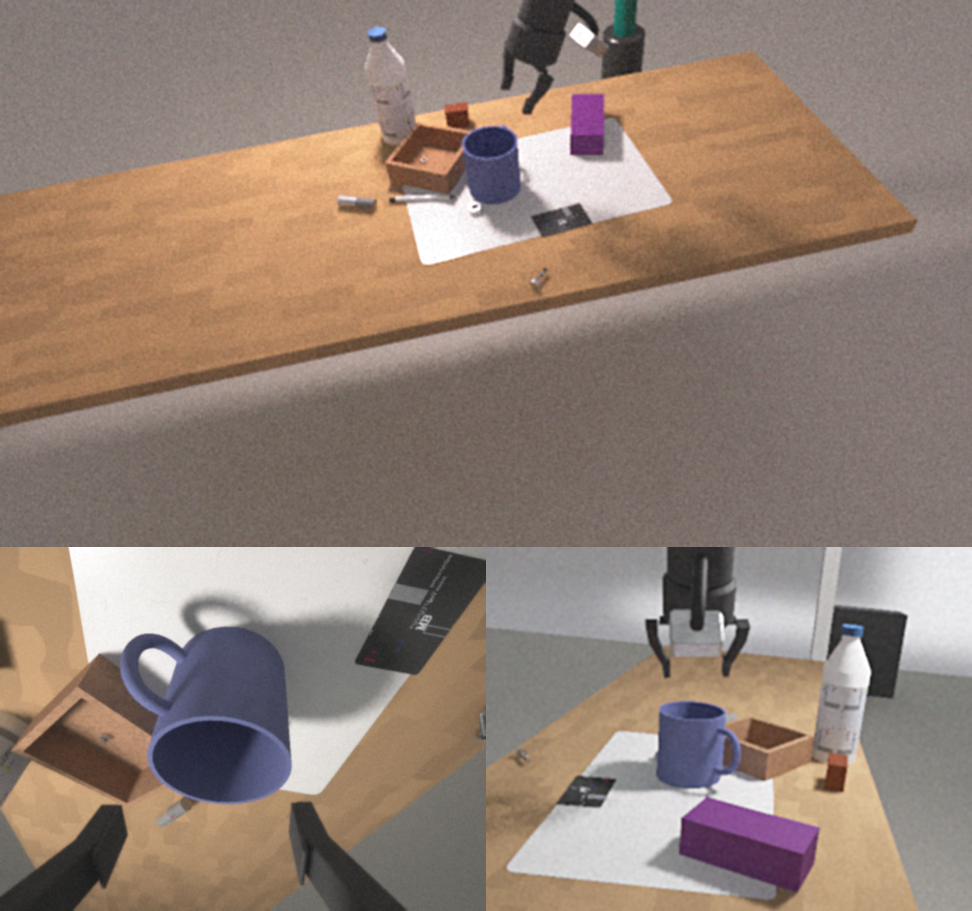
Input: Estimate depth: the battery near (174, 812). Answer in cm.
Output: 40.4 cm from the camera.
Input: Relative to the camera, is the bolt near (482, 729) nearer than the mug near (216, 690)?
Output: No
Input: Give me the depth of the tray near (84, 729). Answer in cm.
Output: Looks like 31.5 cm.
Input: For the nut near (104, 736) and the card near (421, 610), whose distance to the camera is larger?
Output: I'd go with the nut.
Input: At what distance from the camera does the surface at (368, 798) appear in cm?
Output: Estimated at 38.9 cm.
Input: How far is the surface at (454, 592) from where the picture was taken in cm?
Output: Somewhere near 20.4 cm.
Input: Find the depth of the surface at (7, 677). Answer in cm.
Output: That's 27.5 cm.
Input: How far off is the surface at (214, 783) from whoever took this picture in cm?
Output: It's roughly 23.8 cm from the lens.
